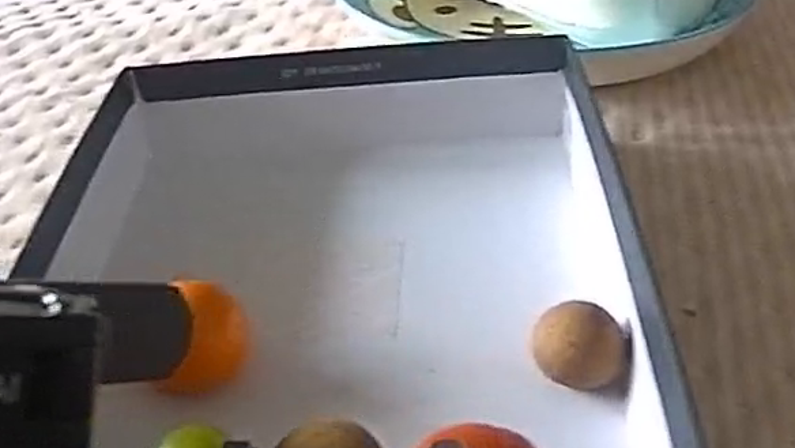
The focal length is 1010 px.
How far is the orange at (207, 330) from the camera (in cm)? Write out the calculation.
True size: about 3.1 cm
Endpoints: (197, 394), (215, 284)
Size in pixels = sqrt((215 - 197)^2 + (394 - 284)^2) = 111 px
Depth = focal length * true size / size in pixels = 1010 * 3.1 / 111 = 28.2 cm
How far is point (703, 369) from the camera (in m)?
0.271
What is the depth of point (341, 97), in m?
0.376
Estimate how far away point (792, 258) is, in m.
0.309
